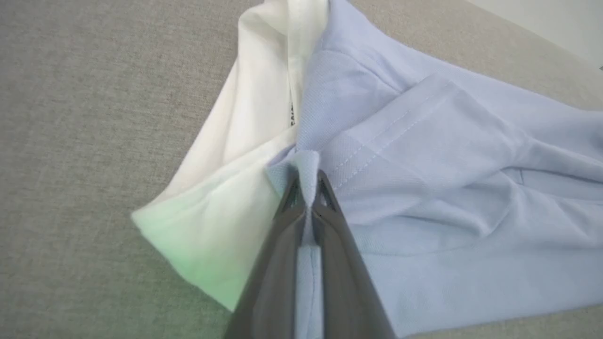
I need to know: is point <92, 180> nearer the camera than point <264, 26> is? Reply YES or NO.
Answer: YES
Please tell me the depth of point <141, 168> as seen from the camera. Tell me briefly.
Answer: Its depth is about 11.5 cm.
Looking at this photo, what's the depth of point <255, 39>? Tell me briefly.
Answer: Looks like 14.7 cm.
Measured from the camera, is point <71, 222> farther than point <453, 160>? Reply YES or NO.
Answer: NO
